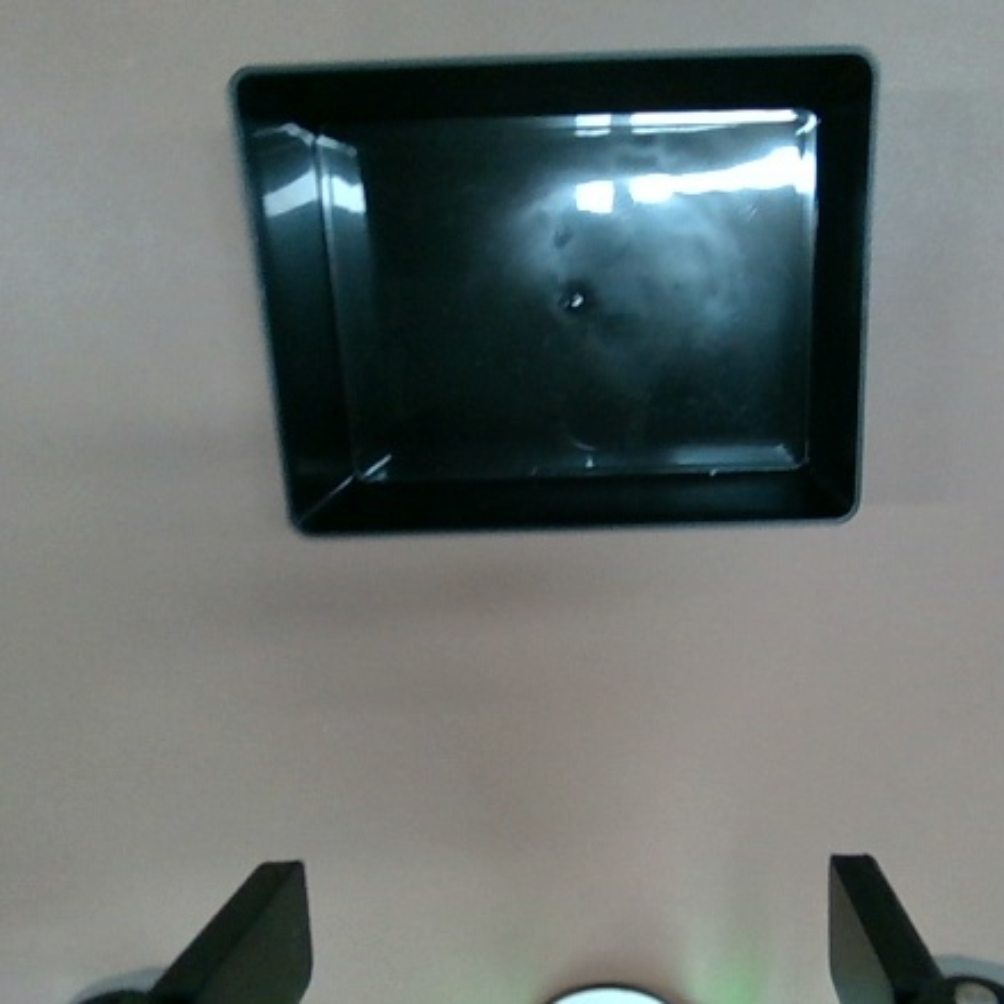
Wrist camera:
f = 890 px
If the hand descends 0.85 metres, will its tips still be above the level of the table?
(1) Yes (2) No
(2) No
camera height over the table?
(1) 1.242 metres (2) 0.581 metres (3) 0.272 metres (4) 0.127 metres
(2) 0.581 metres
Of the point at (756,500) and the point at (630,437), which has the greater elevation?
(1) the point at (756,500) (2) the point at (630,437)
(1) the point at (756,500)
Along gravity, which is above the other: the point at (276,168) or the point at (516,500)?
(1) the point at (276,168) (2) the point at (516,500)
(1) the point at (276,168)
